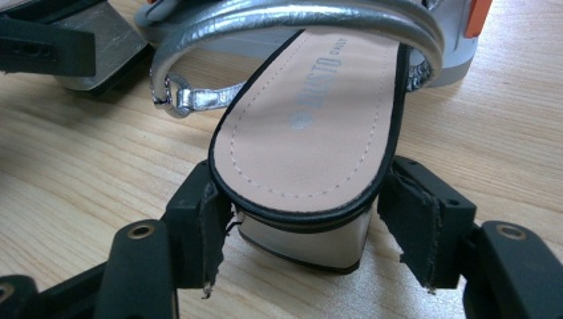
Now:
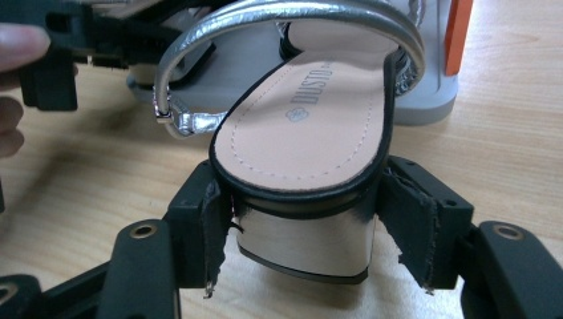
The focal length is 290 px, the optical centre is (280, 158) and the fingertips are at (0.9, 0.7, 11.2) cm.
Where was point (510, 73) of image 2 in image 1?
[536, 43]
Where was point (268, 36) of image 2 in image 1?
out of view
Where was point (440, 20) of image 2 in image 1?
out of view
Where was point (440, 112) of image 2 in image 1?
[451, 75]
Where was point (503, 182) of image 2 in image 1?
[506, 150]
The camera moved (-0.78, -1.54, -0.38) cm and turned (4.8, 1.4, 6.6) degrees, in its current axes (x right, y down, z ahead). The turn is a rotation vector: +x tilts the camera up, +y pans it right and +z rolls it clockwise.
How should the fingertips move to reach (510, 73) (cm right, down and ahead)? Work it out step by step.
Match in image 1: (536, 43)
Lens distortion: small
Without the rotation = (536, 43) rotated by (-4.8, -1.4, -6.6) degrees = (503, 46)
Disparity in y = 46 − 73 = -27 px
Pixels from centre = 46 − 158 = -112 px
Depth = (focal length × move down − pixels from centre × move ahead) ÷ disparity = (290 × (-1.54) − (-112) × (-0.38)) ÷ (-27) = (-446.6 − 42.56) ÷ (-27) = -489.16 ÷ (-27) = 18.1 cm
Right of the camera ≈ 14.5 cm
Down from the camera ≈ -5.4 cm
From the fingertips = (right, down, depth) − fingertips = (14.5, -5.4, 18.1) − (0.9, 0.7, 11.2) = (13.6, -6.1, 6.9) cm
Is that point where the fingertips would close? no
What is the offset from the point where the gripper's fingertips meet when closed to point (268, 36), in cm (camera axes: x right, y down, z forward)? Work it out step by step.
Match in image 1: out of view, so can't triangulate
Depth by eye ≈ 24.1 cm
Right of the camera = (x − centre x) × depth ÷ focal length = (268 − 280) × 24.1 ÷ 290 = -1.0 cm
Down from the camera = (y − centre y) × depth ÷ focal length = (36 − 158) × 24.1 ÷ 290 = -10.1 cm
From the fingertips = (right, down, depth) − fingertips = (-1.0, -10.1, 24.1) − (0.9, 0.7, 11.2) = (-1.9, -10.8, 12.9) cm
Is that point where the fingertips would close? no
